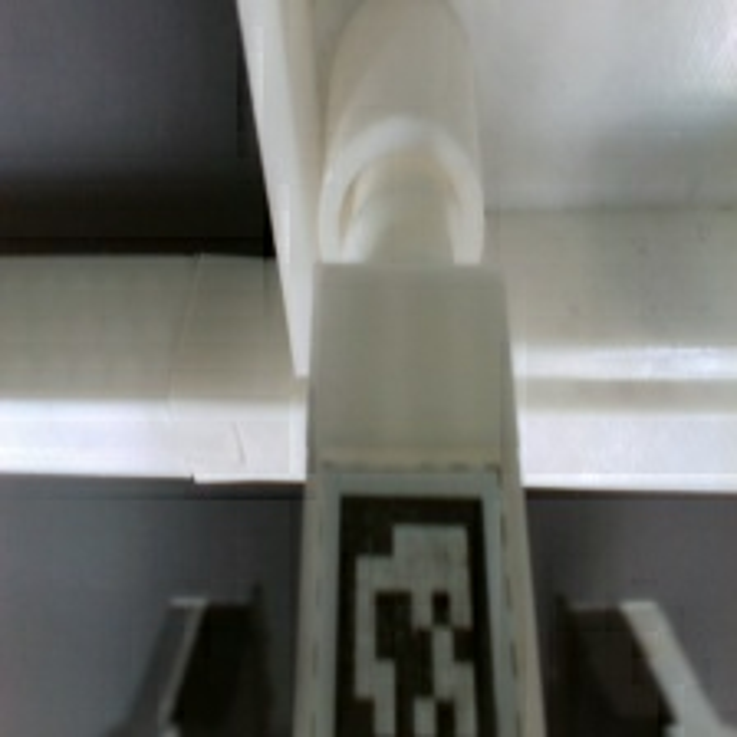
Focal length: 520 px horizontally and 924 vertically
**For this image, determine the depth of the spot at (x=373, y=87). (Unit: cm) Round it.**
10

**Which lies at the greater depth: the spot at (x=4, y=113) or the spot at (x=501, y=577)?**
spot at (x=4, y=113)

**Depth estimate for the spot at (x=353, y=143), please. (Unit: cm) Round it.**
9

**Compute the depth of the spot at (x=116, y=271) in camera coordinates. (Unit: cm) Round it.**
15

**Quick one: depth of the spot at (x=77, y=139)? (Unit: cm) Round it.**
13

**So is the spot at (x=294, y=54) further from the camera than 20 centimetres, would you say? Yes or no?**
No

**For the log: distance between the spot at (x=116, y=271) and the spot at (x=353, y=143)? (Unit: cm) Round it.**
9

